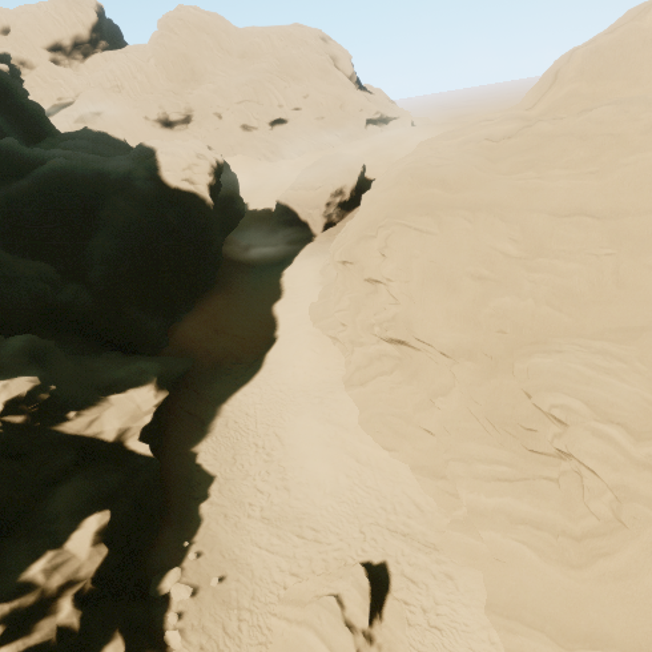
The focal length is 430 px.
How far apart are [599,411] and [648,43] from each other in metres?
14.1

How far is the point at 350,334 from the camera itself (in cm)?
2207

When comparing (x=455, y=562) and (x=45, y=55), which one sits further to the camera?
(x=45, y=55)

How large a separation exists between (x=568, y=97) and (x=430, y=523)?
58.3 ft

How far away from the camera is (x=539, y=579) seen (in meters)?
12.5

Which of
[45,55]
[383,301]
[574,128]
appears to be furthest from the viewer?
[45,55]

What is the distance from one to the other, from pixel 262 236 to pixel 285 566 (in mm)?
34341

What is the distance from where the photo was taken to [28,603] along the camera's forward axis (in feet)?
40.8

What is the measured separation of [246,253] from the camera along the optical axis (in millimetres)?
40100

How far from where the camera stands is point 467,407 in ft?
51.9

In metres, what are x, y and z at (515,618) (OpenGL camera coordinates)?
(5.28, -8.05, -12.38)

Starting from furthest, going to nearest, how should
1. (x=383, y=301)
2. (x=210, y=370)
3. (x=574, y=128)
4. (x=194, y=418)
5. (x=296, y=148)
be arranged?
1. (x=296, y=148)
2. (x=210, y=370)
3. (x=194, y=418)
4. (x=383, y=301)
5. (x=574, y=128)

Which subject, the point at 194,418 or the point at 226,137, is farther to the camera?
the point at 226,137

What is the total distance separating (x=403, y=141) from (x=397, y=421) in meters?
46.6

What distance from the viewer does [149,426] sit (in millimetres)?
21260

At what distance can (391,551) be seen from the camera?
15.6 m

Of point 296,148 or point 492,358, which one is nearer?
point 492,358

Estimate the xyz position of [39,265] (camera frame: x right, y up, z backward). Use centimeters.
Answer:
(-1816, 393, -2719)

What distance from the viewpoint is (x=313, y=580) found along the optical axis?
47.2ft

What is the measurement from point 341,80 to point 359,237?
56.6 metres

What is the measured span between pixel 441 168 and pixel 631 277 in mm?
8080

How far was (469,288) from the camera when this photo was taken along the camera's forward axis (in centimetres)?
1524

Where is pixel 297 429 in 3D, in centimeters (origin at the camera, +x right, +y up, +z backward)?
(-140, -504, -2167)
